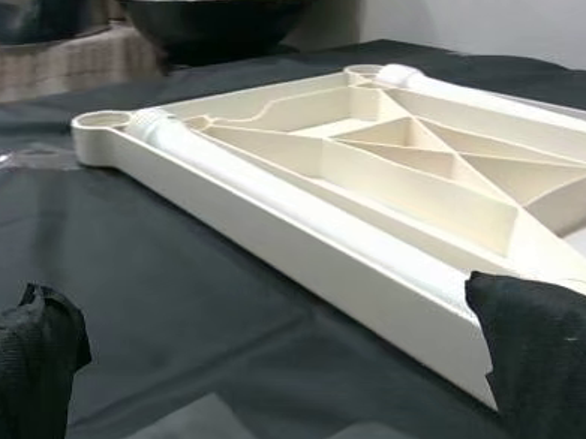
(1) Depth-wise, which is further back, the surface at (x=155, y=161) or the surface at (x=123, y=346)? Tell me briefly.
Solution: My answer is the surface at (x=155, y=161).
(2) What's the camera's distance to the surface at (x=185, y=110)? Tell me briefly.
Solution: Looks like 58.0 cm.
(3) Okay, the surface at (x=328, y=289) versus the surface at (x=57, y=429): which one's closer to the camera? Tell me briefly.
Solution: Should be the surface at (x=57, y=429).
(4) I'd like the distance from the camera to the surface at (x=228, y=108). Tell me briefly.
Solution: It's roughly 60.2 cm from the lens.
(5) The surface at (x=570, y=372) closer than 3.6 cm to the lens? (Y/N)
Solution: N
